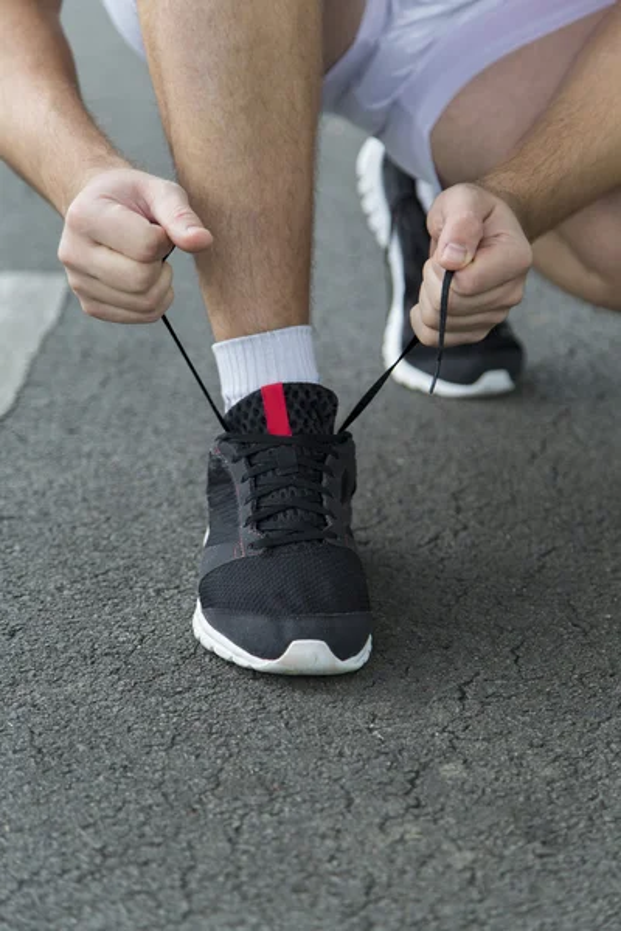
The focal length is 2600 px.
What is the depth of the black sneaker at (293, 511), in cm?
155.5
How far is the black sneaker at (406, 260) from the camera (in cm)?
196.4
